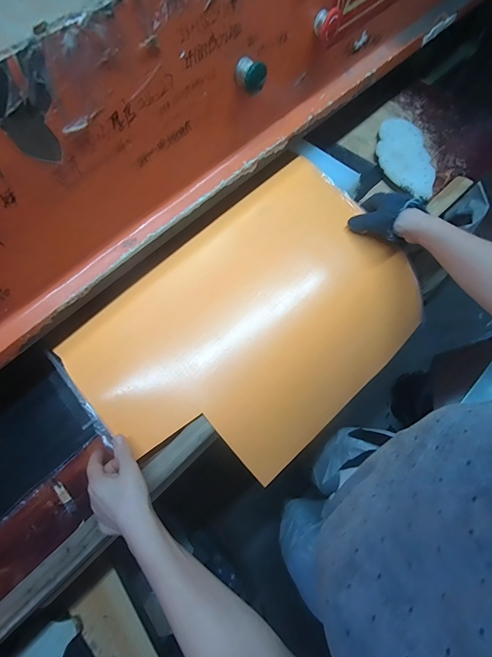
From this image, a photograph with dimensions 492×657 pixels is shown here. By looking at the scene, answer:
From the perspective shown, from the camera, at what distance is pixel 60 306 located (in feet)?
1.428

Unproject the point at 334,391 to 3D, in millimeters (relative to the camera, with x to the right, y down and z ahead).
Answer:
(168, 120, 622)

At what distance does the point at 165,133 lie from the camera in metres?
0.404

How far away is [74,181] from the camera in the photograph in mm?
365

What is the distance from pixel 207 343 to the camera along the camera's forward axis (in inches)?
19.54

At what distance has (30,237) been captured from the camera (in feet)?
1.204

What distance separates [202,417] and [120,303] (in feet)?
0.797

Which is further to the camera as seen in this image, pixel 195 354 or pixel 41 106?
pixel 195 354

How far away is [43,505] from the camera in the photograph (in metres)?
0.464

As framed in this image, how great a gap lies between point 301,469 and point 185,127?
1.001 meters

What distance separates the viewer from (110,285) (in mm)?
474

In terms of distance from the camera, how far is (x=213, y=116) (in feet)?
1.451

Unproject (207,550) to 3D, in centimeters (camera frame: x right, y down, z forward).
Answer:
(-11.8, 67.6, 99.4)

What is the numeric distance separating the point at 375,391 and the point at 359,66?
1068 millimetres

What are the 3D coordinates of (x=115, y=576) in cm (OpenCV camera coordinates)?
(-22.3, 42.4, 55.9)

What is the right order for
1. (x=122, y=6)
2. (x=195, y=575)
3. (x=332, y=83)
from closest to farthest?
(x=122, y=6)
(x=195, y=575)
(x=332, y=83)

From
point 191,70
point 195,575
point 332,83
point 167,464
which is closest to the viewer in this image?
point 195,575

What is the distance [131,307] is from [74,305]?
11.9cm

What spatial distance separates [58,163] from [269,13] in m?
0.313

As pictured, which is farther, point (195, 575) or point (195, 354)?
point (195, 354)

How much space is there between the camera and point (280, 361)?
0.588m

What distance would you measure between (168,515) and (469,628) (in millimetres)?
949

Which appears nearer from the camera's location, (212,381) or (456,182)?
(212,381)
